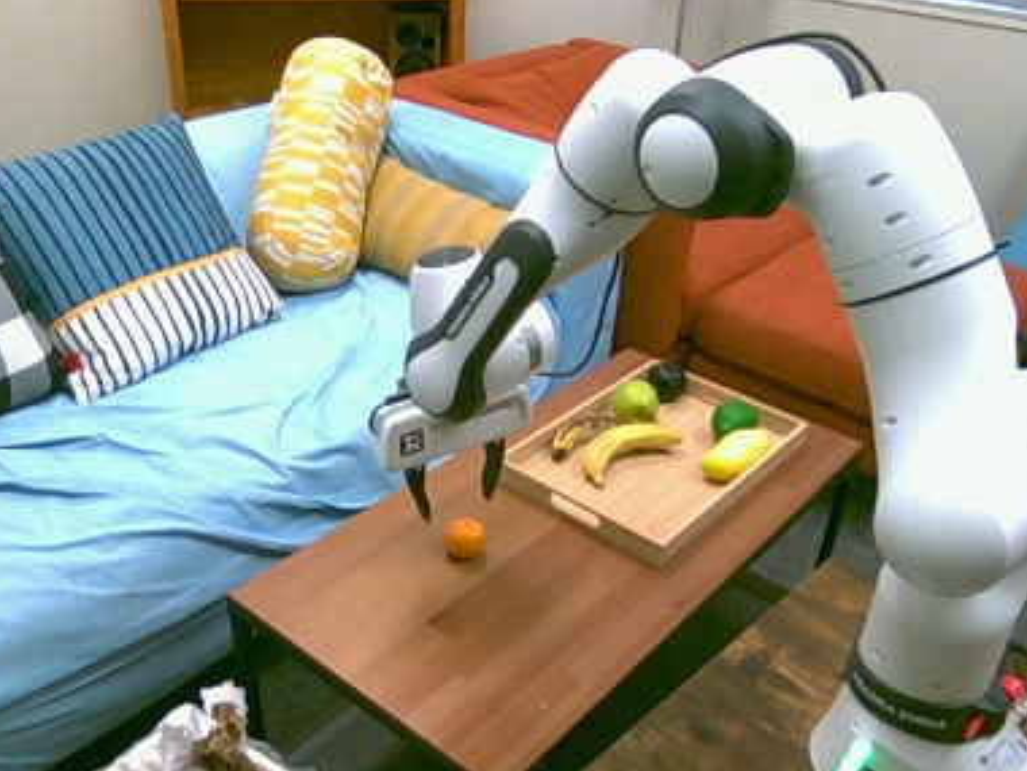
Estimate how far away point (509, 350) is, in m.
1.102
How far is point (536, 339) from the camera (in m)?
1.126
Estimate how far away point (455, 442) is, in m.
1.290
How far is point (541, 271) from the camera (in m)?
0.961
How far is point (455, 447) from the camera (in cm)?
129.5
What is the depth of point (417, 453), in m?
1.274
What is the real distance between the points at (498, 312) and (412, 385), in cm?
14.3
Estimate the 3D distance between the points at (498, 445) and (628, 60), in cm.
55.9
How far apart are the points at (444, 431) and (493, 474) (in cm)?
11.3
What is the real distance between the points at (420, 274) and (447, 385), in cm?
15.4
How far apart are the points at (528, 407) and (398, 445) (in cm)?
17.1
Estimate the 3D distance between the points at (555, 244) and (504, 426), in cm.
38.6
